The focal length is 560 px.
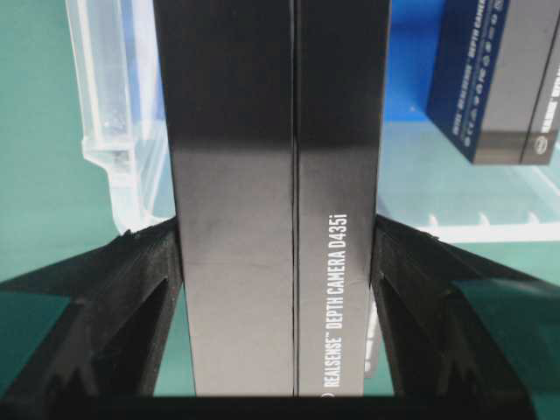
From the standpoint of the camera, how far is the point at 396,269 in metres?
0.142

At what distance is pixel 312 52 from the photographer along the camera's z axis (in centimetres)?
13.7

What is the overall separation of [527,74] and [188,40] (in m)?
0.254

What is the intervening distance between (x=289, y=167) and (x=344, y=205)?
19 mm

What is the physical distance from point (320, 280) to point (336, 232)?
0.053ft

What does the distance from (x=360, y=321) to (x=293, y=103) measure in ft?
0.230

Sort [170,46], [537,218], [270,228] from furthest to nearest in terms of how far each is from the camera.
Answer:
[537,218] → [270,228] → [170,46]

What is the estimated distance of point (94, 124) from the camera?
26.2 centimetres

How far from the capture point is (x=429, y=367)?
124 mm

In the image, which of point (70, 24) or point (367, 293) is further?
point (70, 24)

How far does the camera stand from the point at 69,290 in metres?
0.106

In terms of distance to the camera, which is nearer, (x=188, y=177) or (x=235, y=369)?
(x=188, y=177)

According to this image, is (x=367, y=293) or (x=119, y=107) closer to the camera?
(x=367, y=293)

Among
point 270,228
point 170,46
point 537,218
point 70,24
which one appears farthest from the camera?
point 537,218

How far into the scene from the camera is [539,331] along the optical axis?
0.089 metres

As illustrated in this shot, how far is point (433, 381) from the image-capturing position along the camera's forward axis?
0.125 meters

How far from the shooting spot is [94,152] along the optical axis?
0.268 metres

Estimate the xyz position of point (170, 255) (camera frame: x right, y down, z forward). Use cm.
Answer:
(-2.8, 1.4, 15.6)

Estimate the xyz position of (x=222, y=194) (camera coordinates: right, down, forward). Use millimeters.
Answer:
(-13, -3, 152)

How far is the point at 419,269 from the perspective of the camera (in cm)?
12.3

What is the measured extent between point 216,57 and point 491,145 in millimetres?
252

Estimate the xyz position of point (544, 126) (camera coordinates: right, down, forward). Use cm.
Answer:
(16.7, -4.9, 34.0)

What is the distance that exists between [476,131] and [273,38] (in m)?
0.238
